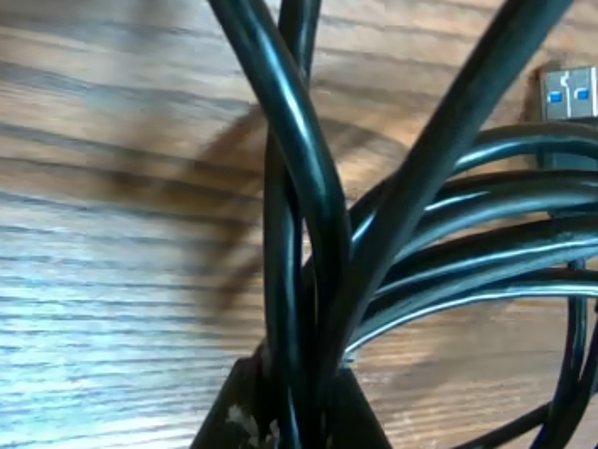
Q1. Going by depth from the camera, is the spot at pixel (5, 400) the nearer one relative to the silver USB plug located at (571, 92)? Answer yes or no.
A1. yes

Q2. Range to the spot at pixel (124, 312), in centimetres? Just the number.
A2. 11.5

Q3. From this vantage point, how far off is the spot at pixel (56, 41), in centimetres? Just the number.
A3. 8.7

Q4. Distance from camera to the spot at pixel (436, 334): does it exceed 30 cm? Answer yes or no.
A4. no

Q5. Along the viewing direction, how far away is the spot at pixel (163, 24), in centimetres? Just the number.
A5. 9.2

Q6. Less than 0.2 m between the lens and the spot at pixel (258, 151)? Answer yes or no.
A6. yes

